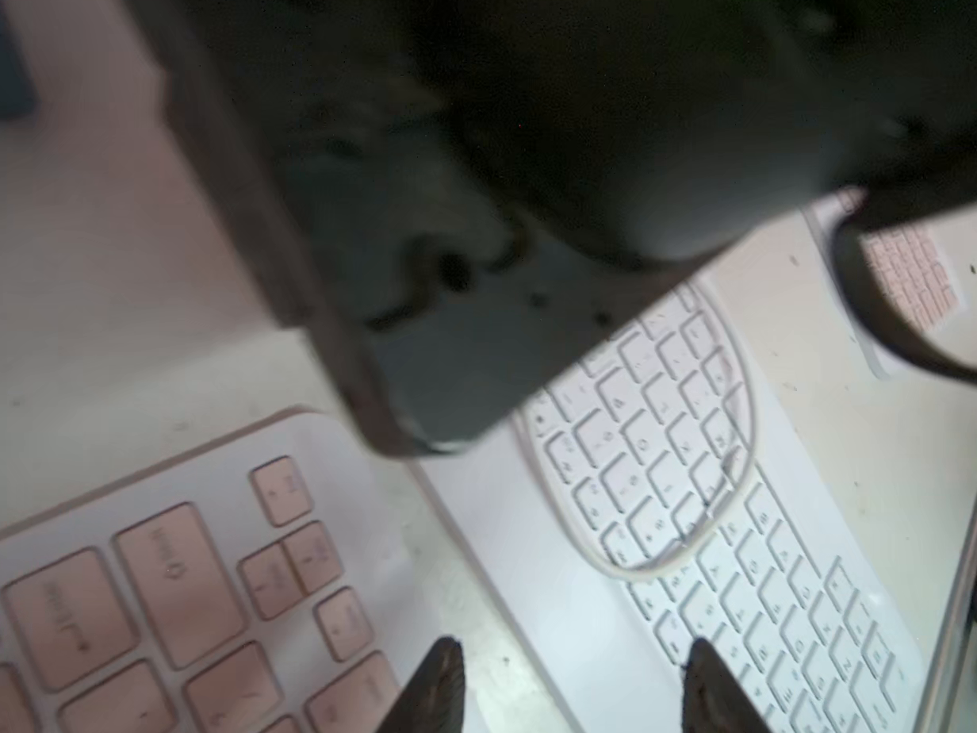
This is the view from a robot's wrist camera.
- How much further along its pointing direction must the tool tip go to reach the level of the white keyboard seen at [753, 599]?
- 8 cm.
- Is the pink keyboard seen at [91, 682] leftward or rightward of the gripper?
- Left.
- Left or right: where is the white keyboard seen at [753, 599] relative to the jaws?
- Right.
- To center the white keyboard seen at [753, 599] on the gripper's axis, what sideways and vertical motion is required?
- Right: 7 cm / down: 7 cm.
